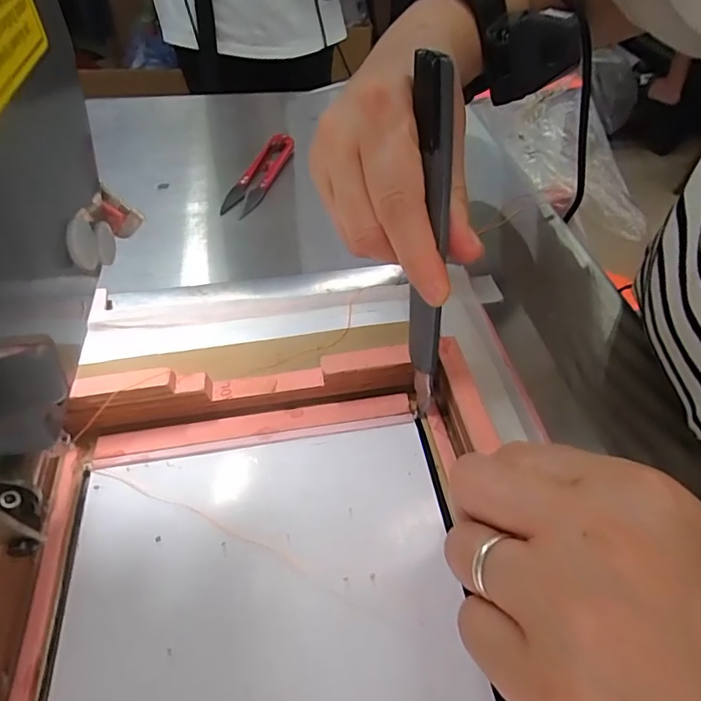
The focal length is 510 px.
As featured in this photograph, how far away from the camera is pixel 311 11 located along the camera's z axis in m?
0.956

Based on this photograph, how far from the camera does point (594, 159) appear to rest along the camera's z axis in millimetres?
810

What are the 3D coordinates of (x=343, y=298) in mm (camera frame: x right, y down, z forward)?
(-4, -31, 304)

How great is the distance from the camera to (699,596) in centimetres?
11.9

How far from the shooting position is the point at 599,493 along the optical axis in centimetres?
13.9

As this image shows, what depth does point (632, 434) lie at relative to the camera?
25.2 centimetres

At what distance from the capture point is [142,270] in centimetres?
43.3

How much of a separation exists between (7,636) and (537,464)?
0.192 metres

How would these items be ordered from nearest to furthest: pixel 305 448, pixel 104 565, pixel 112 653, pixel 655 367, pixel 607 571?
pixel 607 571 → pixel 112 653 → pixel 104 565 → pixel 305 448 → pixel 655 367

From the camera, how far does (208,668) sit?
0.176 meters

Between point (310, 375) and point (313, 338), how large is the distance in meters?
0.037

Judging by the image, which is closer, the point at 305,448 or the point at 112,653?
the point at 112,653

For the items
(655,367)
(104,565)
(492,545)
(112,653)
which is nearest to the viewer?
(492,545)

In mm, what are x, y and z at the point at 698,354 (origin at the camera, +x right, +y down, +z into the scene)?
(146, 2, 212)

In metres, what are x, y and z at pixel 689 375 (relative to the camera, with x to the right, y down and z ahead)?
(0.148, 0.011, 0.221)

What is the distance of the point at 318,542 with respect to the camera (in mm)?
204

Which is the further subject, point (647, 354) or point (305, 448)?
point (647, 354)

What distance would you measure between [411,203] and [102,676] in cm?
19.9

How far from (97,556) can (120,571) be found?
0.041 feet

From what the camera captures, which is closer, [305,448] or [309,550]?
[309,550]

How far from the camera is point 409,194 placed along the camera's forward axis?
0.188 metres

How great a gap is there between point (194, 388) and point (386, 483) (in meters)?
0.096

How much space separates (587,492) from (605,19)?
11.16 inches
